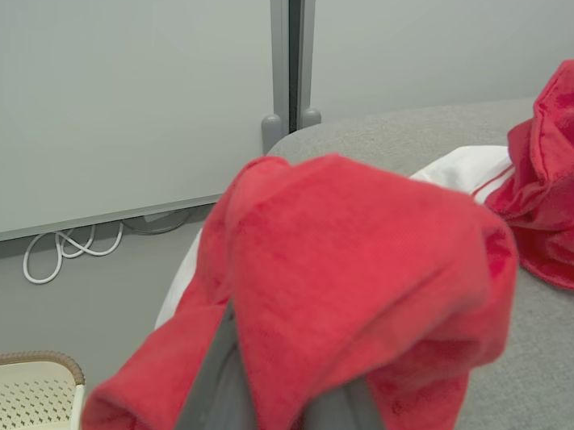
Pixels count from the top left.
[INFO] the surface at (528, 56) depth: 819 millimeters
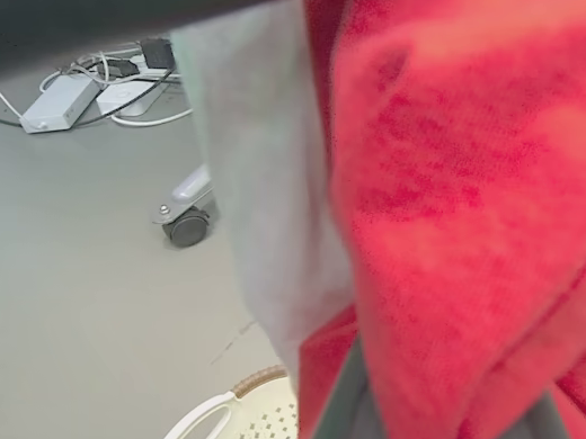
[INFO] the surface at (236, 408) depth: 513 millimeters
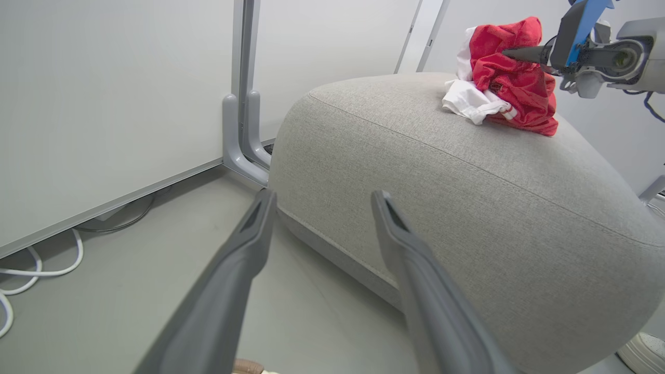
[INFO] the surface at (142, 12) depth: 372 millimeters
